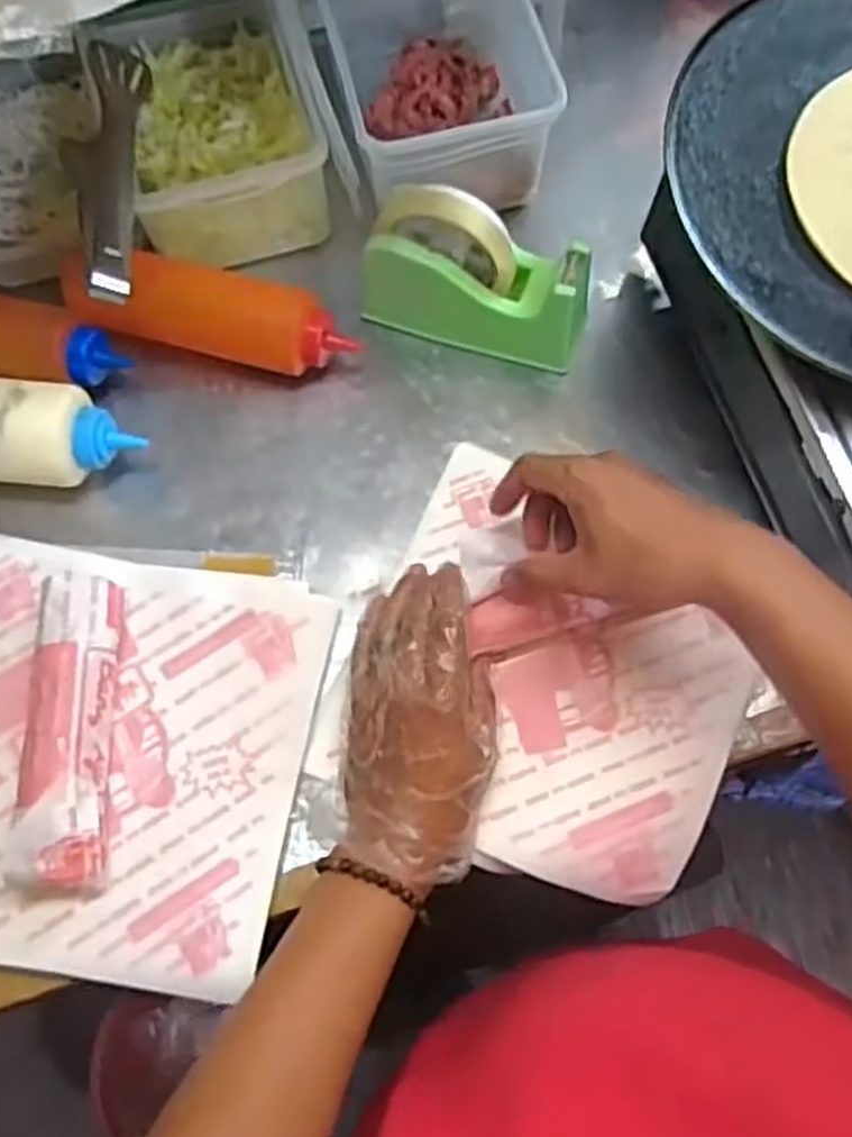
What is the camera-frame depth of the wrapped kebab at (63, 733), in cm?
54.3
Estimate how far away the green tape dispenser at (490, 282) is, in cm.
62.3
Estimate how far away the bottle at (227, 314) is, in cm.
63.6
